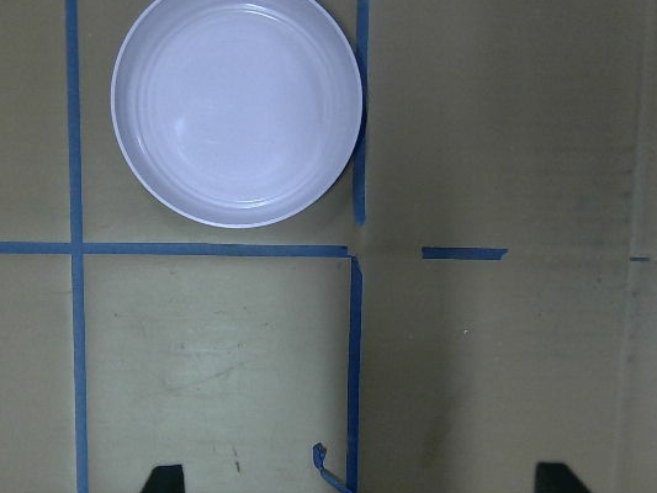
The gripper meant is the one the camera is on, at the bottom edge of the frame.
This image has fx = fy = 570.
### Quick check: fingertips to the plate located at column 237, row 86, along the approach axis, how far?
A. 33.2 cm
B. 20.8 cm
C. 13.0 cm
A.

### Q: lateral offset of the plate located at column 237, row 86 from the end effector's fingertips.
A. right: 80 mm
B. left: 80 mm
B.

